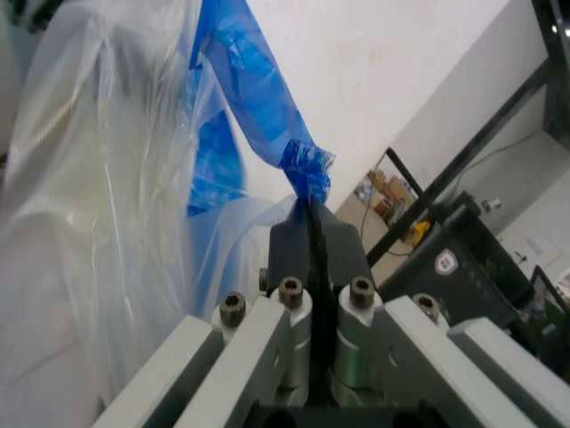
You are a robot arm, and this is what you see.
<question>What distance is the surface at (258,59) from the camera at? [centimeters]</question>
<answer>It's roughly 13 cm from the lens.</answer>
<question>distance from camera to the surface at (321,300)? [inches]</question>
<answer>Its depth is about 4 in.</answer>
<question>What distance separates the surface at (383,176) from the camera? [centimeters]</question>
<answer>About 394 cm.</answer>
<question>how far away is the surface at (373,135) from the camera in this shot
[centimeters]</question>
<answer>Looks like 58 cm.</answer>
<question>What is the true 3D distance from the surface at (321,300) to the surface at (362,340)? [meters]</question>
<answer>That's roughly 0.02 m.</answer>
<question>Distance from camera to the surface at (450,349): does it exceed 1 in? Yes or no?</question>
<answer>Yes.</answer>
